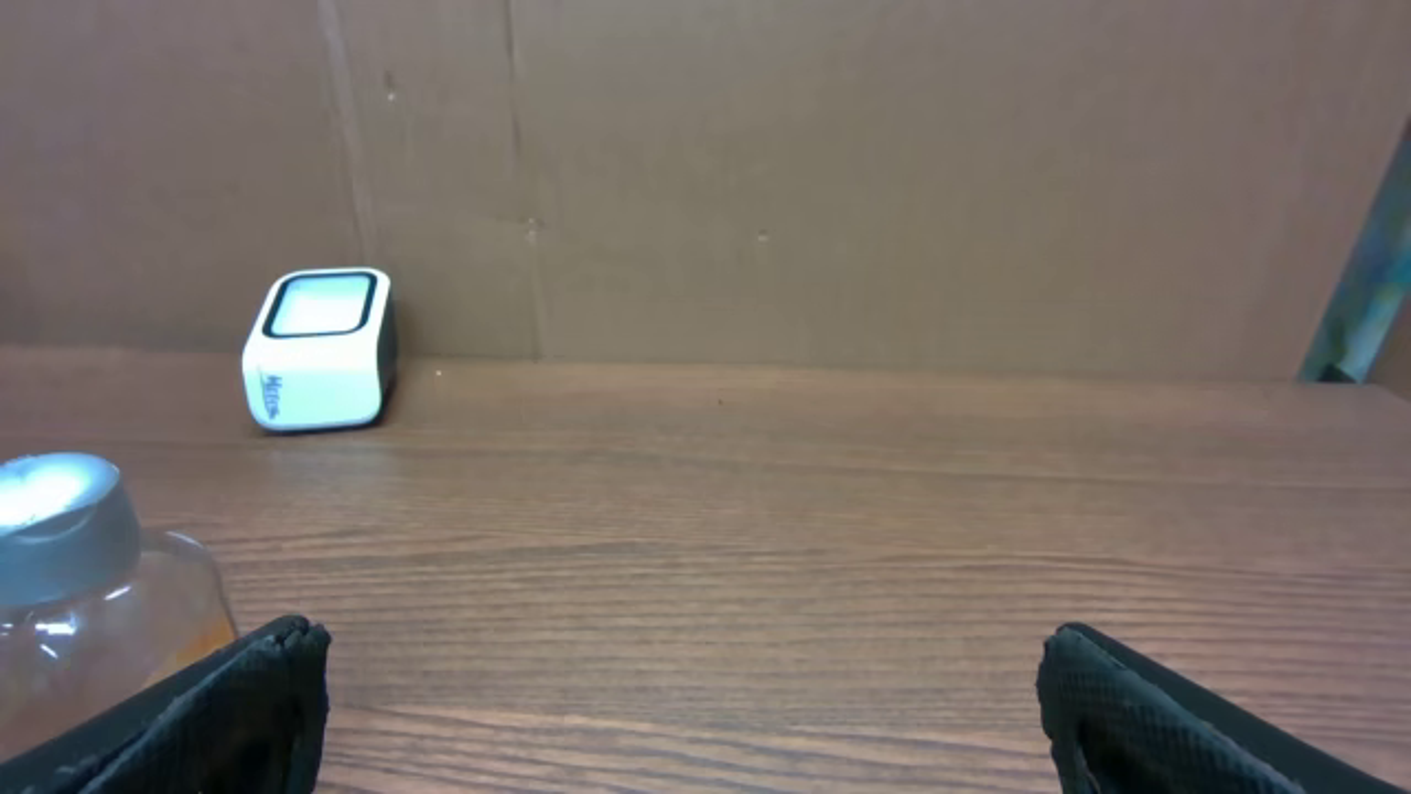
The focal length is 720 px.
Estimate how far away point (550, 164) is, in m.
0.57
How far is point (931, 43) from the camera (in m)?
0.52
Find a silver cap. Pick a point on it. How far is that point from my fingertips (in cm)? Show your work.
Where the fingertips would meet: pixel (697, 656), depth ≈ 9.5 cm
Silver cap: pixel (71, 532), depth ≈ 16.5 cm
Forward = object depth - fingertip depth = 16.5 - 9.5 = 7.0 cm
Right of the fingertips ≈ -14.6 cm
Down from the fingertips ≈ -0.3 cm
Total distance = √(forward² + right² + down²) = √(7.0² + (-14.6)² + (-0.3)²) = 16.2 cm
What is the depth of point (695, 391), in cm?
58.8
